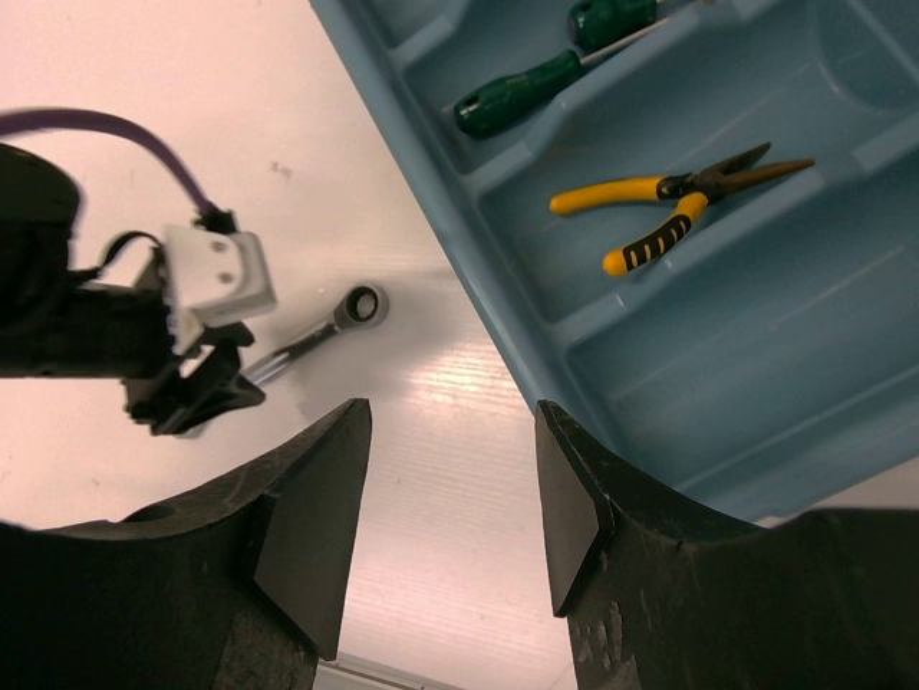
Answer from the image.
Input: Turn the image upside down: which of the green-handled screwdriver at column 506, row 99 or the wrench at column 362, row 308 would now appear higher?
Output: the wrench
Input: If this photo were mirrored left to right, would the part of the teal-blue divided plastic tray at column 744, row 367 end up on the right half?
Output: no
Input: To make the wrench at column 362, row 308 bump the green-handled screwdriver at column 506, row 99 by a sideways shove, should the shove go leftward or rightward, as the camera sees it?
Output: rightward
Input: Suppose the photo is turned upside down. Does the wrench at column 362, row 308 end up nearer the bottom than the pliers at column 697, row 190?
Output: no
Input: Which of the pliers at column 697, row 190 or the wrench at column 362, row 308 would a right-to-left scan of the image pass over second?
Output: the wrench
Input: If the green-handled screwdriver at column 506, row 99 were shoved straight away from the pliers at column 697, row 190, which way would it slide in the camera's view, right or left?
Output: left
